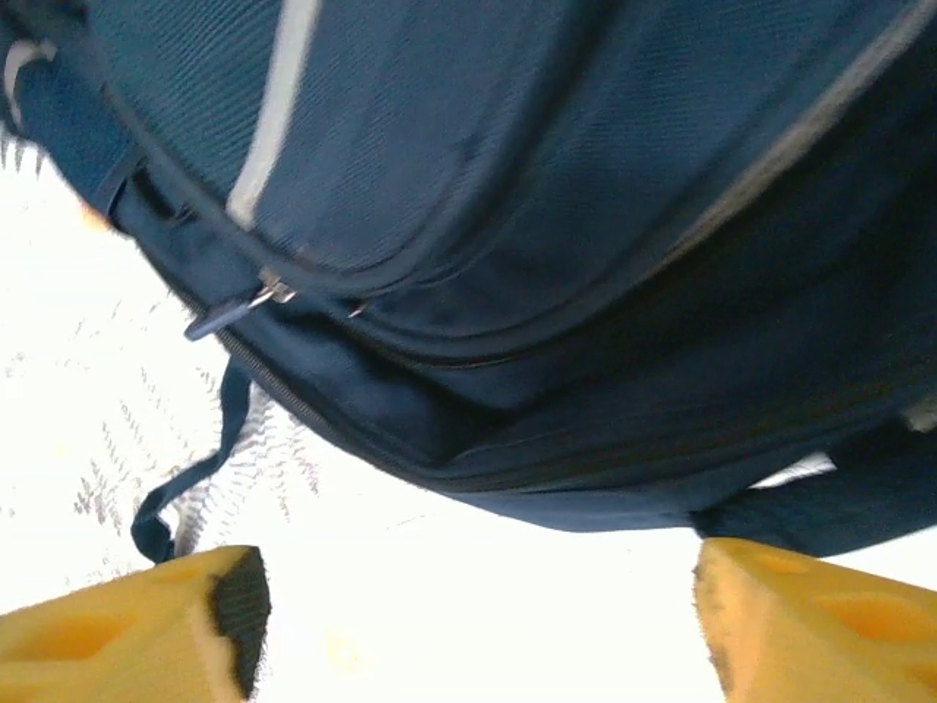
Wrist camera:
Project the centers of the wide dark strap at (x=876, y=498) and the thin dark strap at (x=151, y=533) onto the image's horizontal axis. Which end of the resulting interval, left or right, comes from the thin dark strap at (x=151, y=533)?
Answer: left
Suppose a leash fixed at the camera lets a toy go as far as the wide dark strap at (x=876, y=498) at most. Could the toy get to the thin dark strap at (x=151, y=533)?
Answer: no
First claim: the thin dark strap at (x=151, y=533) is not nearer the camera than the wide dark strap at (x=876, y=498). Second claim: the wide dark strap at (x=876, y=498) is not nearer the camera than the thin dark strap at (x=151, y=533). Which is mistaken, the second claim or the first claim?
Answer: the second claim
On a round trip from its current spot to the wide dark strap at (x=876, y=498) and back, does the gripper's outbound leg head left in the camera view?
Answer: no
